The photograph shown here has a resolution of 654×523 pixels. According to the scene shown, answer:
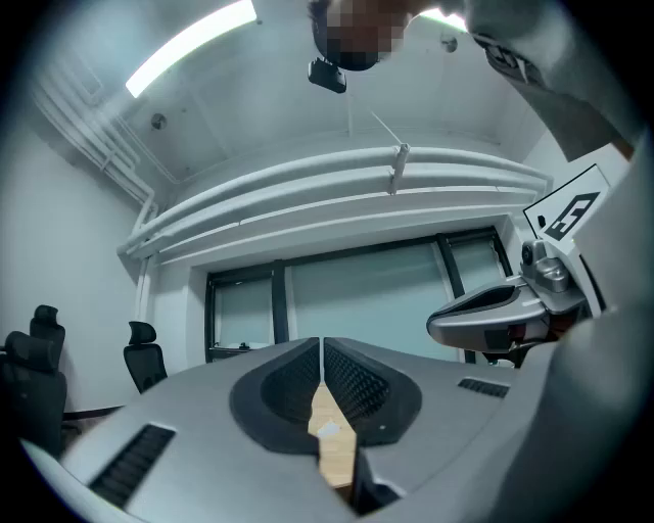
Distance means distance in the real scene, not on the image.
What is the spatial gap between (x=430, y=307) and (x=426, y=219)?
80.6cm

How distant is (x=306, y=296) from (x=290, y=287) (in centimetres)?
17.6

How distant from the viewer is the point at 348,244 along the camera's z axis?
141.9 cm

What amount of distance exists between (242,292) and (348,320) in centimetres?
112.2

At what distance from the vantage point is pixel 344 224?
3.912ft

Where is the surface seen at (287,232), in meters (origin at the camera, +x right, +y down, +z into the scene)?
(-0.297, -0.242, 1.234)

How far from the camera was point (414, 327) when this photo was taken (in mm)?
1198

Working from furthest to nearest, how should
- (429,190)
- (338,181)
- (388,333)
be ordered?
(388,333), (429,190), (338,181)

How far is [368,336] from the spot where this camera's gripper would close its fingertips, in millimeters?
1327

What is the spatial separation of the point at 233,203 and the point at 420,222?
1.461m

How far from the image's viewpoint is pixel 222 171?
57.64 inches

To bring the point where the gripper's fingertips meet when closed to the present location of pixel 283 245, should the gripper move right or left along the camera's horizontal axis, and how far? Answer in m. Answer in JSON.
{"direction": "left", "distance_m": 0.331}

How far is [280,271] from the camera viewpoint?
4.699ft

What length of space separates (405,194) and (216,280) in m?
2.052

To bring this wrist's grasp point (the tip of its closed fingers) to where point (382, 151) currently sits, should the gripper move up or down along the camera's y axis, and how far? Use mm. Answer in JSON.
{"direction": "up", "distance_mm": 673}

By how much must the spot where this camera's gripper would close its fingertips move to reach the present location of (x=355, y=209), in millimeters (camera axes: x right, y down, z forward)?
(241, -466, 1065)

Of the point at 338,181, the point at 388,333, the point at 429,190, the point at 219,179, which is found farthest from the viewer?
the point at 219,179

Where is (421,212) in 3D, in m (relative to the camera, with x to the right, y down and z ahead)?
(0.837, -0.418, 1.157)

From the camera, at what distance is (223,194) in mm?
826

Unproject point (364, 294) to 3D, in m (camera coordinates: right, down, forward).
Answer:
(0.367, 0.300, 1.350)

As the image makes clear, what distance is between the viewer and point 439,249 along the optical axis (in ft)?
4.425

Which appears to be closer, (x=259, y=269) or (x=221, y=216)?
(x=221, y=216)

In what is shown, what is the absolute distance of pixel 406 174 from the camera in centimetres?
88.0

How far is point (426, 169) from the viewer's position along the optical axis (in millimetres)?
877

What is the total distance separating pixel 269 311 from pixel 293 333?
327 millimetres

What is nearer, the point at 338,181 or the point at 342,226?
the point at 338,181
